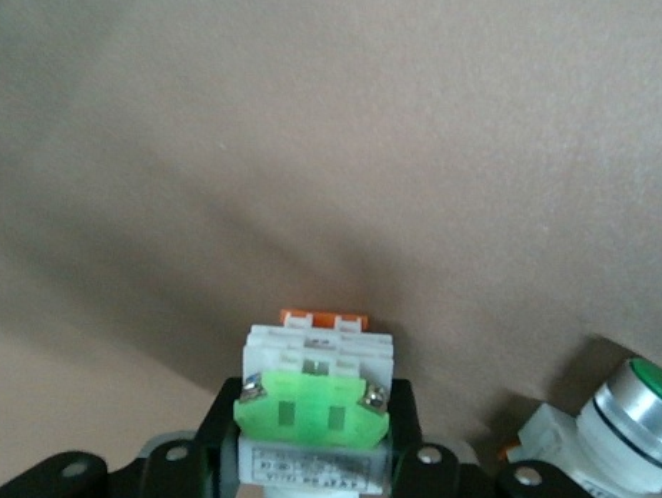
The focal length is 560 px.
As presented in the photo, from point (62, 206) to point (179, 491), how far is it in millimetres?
93

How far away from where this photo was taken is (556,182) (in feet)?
0.47

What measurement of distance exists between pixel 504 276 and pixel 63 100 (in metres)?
0.13

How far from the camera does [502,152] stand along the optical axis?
143 millimetres

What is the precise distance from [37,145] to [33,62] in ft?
0.07

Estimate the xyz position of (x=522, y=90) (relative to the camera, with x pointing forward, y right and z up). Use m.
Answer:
(0.137, 0.049, 0.040)

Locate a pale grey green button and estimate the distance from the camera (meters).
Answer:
(315, 408), 0.133 meters

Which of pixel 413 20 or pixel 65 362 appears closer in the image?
pixel 413 20

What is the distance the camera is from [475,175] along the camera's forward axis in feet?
0.48

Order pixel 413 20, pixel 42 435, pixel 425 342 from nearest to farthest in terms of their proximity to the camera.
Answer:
pixel 413 20 < pixel 425 342 < pixel 42 435

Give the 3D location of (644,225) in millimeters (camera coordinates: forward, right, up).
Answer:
(147, 85, 6)

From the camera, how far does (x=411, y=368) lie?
0.553ft

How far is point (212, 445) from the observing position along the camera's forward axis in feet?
0.41

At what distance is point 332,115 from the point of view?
0.14 m

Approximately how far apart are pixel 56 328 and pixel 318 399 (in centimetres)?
9.1

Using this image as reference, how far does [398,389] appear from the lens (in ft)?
0.51

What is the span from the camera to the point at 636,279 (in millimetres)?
153

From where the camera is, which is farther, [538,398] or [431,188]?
[538,398]
